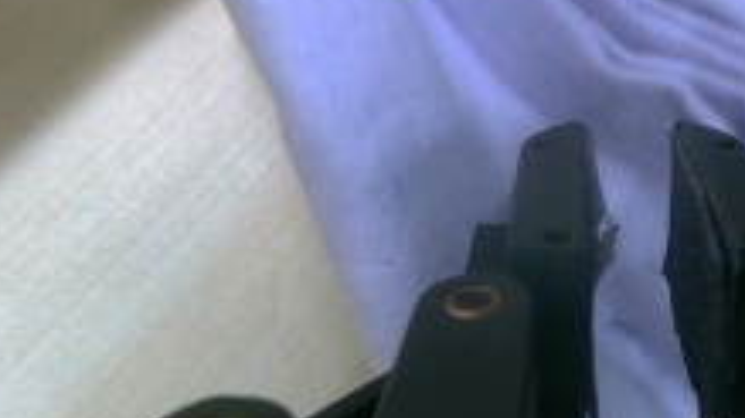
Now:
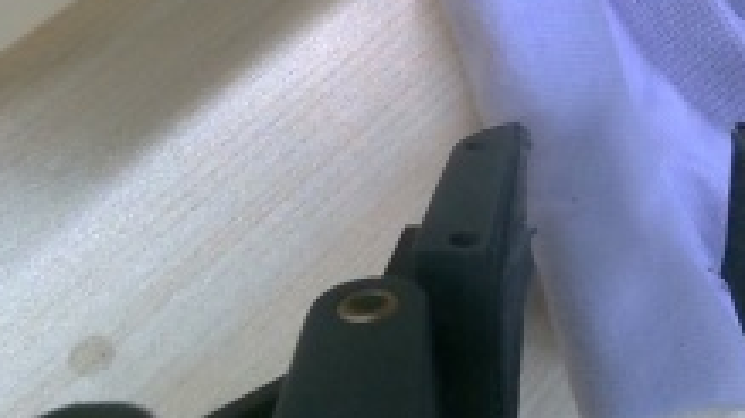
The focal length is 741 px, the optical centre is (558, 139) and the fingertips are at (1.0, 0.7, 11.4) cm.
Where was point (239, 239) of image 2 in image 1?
[46, 331]
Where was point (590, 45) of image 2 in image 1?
[400, 77]
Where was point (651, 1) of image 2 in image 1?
[488, 11]
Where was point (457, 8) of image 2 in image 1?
[257, 46]
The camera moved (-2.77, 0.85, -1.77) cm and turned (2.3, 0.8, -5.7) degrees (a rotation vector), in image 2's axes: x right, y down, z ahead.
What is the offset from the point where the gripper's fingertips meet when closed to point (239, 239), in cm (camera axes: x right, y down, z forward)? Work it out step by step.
In image 1: (46, 331)
Lens distortion: small
Without the rotation = (46, 331) rotated by (-2.3, -0.8, 5.7) degrees = (7, 311)
Shift in x = 7 - 239 = -232 px
Pixels from centre = 7 - 558 = -551 px
Depth = (focal length * move right - pixels from centre * move ahead) / shift = (741 * (-2.77) - (-551) * (-1.77)) / (-232) = (-2052.57 - 975.27) / (-232) = -3027.84 / (-232) = 13.1 cm
Right of the camera = (x - centre x) * depth / focal length = (239 - 558) * 13.1 / 741 = -5.6 cm
Down from the camera = (y - centre y) * depth / focal length = (239 - 139) * 13.1 / 741 = 1.8 cm
Offset = (right, down, depth) - fingertips = (-5.6, 1.8, 13.1) - (1.0, 0.7, 11.4) = (-6.6, 1.1, 1.7) cm
Would closing now pinch that exact spot? no
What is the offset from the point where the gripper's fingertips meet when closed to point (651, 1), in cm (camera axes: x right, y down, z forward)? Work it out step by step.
In image 1: (488, 11)
Lens distortion: small
Without the rotation = (488, 11) rotated by (-2.3, -0.8, 5.7) degrees = (490, 34)
Shift in x = 490 - 651 = -161 px
Pixels from centre = 490 - 558 = -68 px
Depth = (focal length * move right - pixels from centre * move ahead) / shift = (741 * (-2.77) - (-68) * (-1.77)) / (-161) = (-2052.57 - 120.36) / (-161) = -2172.93 / (-161) = 13.5 cm
Right of the camera = (x - centre x) * depth / focal length = (651 - 558) * 13.5 / 741 = 1.7 cm
Down from the camera = (y - centre y) * depth / focal length = (1 - 139) * 13.5 / 741 = -2.5 cm
Offset = (right, down, depth) - fingertips = (1.7, -2.5, 13.5) - (1.0, 0.7, 11.4) = (0.7, -3.2, 2.1) cm
Would closing now pinch that exact spot? no
